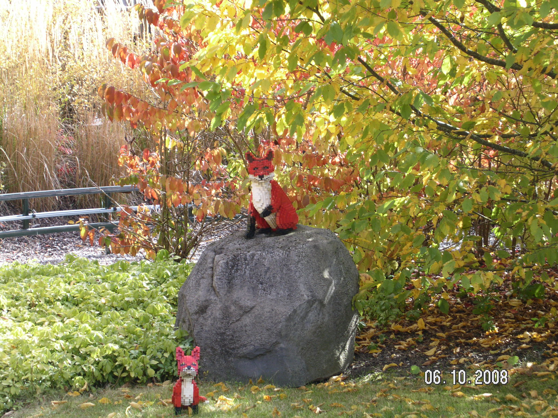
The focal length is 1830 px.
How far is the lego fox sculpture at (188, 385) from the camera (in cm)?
728.0
